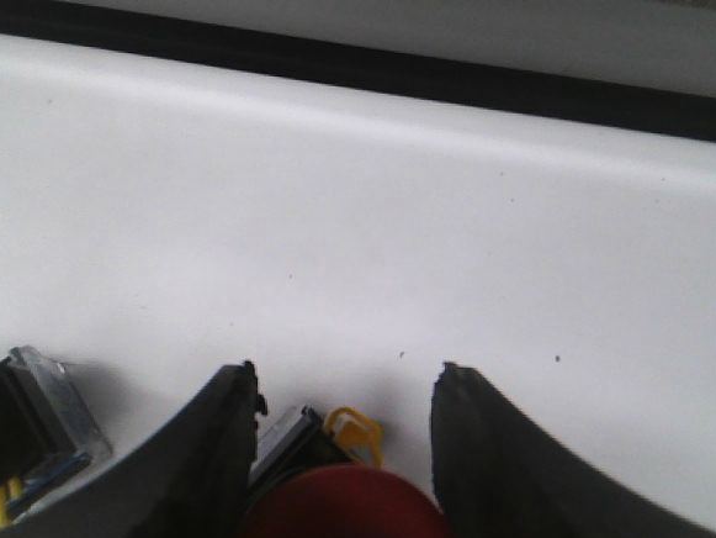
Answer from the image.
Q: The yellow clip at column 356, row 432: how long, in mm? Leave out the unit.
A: 18
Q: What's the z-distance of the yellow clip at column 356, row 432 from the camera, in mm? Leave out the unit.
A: 167
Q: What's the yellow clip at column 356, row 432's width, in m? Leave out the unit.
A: 0.011
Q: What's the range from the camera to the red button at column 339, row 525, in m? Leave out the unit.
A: 0.102
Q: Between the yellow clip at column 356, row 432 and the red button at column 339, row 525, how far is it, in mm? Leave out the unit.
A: 66
